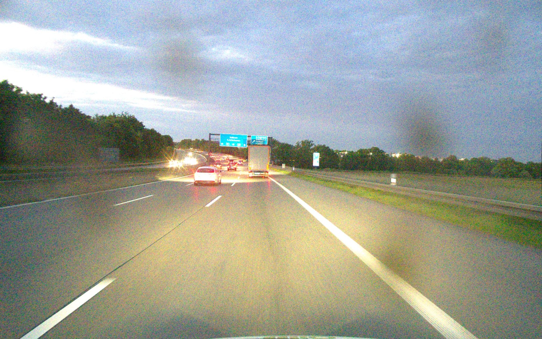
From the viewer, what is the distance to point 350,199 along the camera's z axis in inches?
879

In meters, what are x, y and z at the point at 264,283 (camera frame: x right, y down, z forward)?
(-0.15, 1.49, 6.11)

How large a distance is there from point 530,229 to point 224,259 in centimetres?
672

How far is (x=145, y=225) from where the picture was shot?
11880mm

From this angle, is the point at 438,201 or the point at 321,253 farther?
the point at 438,201

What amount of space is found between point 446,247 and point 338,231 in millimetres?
2763

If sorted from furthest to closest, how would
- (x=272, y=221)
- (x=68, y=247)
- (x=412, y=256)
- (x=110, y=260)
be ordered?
(x=272, y=221) → (x=68, y=247) → (x=412, y=256) → (x=110, y=260)

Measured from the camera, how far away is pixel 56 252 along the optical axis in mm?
7993

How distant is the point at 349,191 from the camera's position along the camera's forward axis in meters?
28.3

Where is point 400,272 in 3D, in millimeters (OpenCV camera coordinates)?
(1834, 1476, 6674)

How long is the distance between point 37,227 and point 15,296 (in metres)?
6.53

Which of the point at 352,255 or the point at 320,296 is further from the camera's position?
the point at 352,255

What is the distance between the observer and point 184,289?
567cm

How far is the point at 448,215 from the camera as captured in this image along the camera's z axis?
13.6m

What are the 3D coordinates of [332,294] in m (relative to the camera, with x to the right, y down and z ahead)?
(0.69, 1.48, 5.54)

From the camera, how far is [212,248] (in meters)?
8.56

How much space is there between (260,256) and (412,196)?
513 inches

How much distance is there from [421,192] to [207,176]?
18.6m

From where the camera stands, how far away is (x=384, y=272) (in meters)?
6.71

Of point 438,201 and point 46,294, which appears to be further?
point 438,201

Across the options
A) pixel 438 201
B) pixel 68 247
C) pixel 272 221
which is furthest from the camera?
pixel 438 201

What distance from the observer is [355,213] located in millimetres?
15286

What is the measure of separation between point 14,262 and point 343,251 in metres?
5.53
